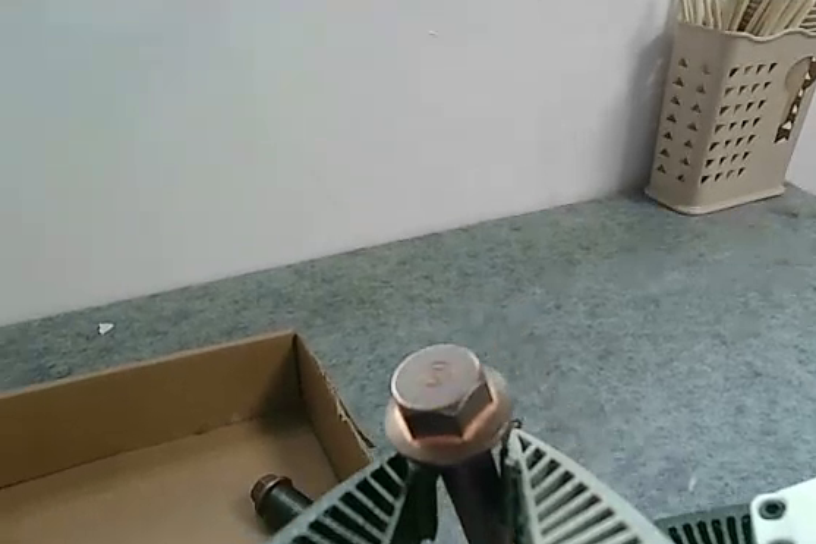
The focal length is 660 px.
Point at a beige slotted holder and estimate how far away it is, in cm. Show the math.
Pixel: (739, 91)
Endpoints: (718, 208), (754, 37)
Span in the image = sqrt((754 - 718)^2 + (208 - 37)^2) = 175 px
Physical span ≈ 15.9 cm
Depth = focal length * physical span / span in the image = 660 * 15.9 / 175 = 60.0 cm
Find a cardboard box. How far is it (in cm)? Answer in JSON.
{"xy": [131, 465], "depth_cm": 32.2}
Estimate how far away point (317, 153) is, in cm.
47.6
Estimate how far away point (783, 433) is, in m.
0.38
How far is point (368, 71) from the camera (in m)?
0.47
